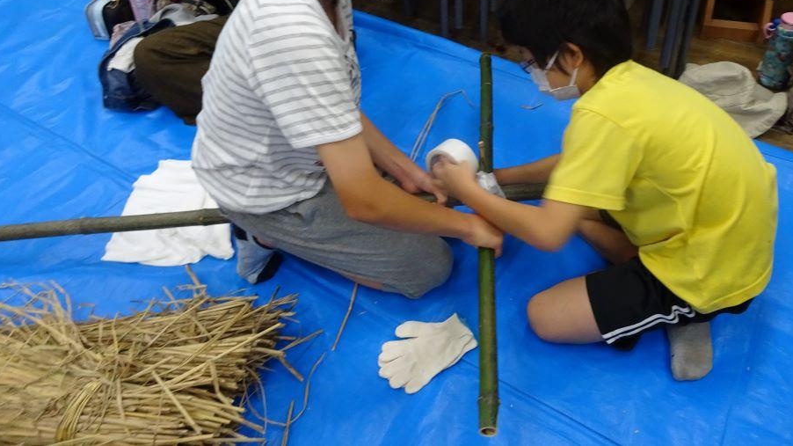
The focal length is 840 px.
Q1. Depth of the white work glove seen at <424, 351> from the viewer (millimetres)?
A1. 1746 mm.

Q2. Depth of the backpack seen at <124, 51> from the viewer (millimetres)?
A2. 2401 mm.

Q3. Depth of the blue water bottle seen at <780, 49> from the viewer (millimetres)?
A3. 2309 mm.

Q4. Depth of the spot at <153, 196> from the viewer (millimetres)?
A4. 2112 mm.

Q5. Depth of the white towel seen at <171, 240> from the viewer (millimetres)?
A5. 2020 mm.

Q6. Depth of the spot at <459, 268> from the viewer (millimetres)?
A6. 1916 mm.

